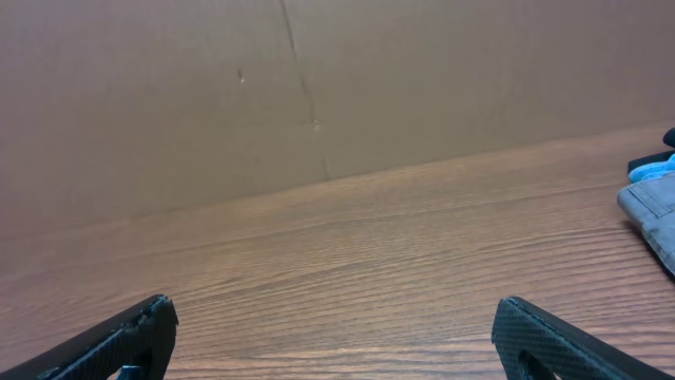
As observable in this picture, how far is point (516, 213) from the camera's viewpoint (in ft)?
1.382

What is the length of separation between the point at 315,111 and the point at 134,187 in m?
0.409

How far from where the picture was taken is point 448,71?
540 millimetres

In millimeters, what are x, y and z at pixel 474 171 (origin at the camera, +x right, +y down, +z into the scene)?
(223, -27, 546)

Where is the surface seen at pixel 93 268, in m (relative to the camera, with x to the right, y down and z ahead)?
(-0.400, 0.133, 0.563)

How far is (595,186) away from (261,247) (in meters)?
0.451

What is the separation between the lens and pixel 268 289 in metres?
0.407

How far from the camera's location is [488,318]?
29.9 cm

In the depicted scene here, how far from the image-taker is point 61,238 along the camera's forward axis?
0.724 meters

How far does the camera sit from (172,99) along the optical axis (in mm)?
598

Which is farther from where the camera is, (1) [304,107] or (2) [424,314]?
(1) [304,107]

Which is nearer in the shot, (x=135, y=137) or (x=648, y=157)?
(x=648, y=157)

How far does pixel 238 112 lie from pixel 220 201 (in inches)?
7.53

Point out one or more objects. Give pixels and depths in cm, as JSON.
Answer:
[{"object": "grey shorts", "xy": [657, 215], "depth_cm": 30.9}]

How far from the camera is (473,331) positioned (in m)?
0.291

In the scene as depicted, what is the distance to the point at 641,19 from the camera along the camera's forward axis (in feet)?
1.590

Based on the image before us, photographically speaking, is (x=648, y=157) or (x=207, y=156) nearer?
(x=648, y=157)

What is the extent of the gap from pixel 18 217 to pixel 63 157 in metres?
0.231
